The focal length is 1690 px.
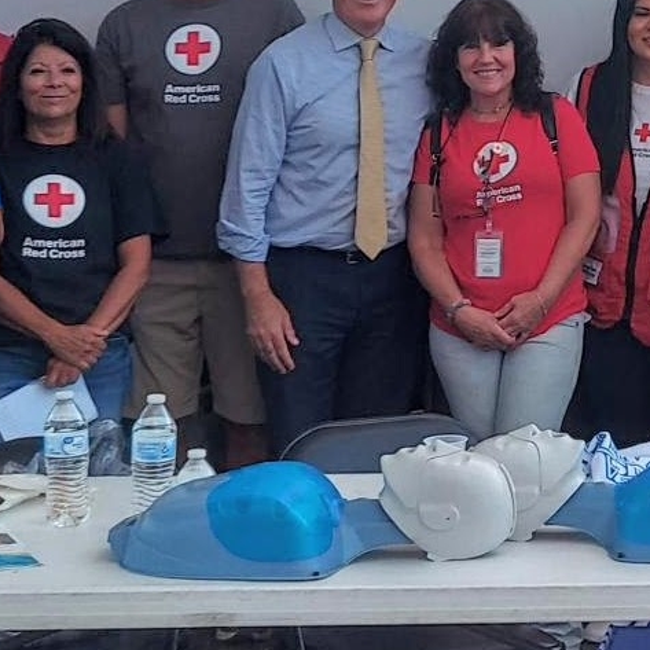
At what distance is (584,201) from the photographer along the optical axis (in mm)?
3955

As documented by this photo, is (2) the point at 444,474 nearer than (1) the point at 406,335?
Yes

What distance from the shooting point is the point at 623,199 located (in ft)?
13.4

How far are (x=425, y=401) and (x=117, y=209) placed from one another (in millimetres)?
968

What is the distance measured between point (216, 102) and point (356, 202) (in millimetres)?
440

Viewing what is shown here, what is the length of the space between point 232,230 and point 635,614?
71.8 inches

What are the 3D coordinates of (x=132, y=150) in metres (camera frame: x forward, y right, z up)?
(3.98, -0.46, 0.41)

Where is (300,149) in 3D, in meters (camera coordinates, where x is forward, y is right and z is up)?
(4.04, -0.06, 0.42)

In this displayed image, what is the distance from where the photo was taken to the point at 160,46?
410cm

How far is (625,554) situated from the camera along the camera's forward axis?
256 centimetres

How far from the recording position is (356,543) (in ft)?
8.43

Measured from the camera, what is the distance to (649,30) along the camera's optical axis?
156 inches

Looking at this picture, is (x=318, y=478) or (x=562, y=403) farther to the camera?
(x=562, y=403)

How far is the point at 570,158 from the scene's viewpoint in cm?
395

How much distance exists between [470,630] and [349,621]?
24cm

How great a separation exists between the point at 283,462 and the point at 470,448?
1.09 feet

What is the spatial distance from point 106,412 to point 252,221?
0.56 metres

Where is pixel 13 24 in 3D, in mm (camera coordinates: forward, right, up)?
(4193, -781, 752)

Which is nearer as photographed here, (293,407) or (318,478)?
(318,478)

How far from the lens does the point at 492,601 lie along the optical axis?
246cm

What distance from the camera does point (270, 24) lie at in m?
4.15
